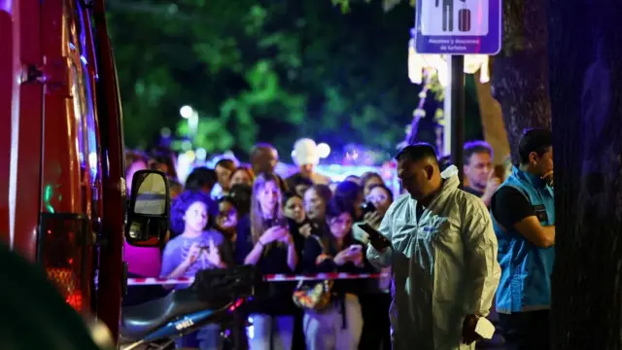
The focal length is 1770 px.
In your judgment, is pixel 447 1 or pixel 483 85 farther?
pixel 483 85

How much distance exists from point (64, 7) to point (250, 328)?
9788 millimetres

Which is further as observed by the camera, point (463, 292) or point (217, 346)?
point (217, 346)

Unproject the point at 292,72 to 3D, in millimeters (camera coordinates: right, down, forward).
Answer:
(-438, -2367, 40906)

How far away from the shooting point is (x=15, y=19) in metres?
5.51

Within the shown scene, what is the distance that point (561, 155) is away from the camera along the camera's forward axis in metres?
9.12

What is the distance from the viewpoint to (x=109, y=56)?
738 cm

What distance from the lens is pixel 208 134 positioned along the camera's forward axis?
41125 millimetres

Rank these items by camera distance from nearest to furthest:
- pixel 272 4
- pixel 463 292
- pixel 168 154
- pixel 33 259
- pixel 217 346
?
pixel 33 259, pixel 463 292, pixel 217 346, pixel 168 154, pixel 272 4

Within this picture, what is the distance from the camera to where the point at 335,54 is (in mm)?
40937

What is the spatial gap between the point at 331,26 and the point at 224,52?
3097 mm

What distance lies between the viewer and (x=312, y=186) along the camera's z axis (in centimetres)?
1670

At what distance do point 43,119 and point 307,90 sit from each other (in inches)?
1430

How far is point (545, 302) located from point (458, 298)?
945mm

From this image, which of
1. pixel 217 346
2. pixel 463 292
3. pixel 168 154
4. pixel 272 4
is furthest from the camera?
pixel 272 4

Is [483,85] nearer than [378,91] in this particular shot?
Yes

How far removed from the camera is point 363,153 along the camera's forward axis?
42031 millimetres

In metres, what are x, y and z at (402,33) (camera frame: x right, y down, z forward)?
(2.17, -3.33, 41.78)

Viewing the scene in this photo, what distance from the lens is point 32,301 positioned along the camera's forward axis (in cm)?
219

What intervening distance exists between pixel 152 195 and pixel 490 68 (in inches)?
653

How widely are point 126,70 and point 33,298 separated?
35.4 m

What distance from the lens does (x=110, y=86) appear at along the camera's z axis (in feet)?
24.0

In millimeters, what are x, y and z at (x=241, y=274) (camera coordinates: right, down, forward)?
(-568, 814, 14484)
